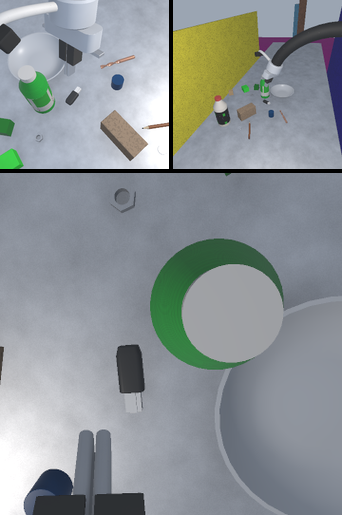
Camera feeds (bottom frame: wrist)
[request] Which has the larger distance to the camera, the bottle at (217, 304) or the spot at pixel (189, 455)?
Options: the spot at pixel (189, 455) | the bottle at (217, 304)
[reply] the spot at pixel (189, 455)
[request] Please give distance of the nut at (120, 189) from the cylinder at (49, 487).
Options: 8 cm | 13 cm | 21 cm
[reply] 21 cm
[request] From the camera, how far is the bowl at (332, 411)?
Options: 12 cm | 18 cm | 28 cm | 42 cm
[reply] 28 cm
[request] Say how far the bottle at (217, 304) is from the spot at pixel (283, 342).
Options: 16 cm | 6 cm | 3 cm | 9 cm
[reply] 16 cm
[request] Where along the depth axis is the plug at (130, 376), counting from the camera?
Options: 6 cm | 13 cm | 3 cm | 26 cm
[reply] 26 cm
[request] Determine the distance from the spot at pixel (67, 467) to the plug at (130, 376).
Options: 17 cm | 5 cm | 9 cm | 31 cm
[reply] 9 cm
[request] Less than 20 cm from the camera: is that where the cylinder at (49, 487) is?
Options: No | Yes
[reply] No
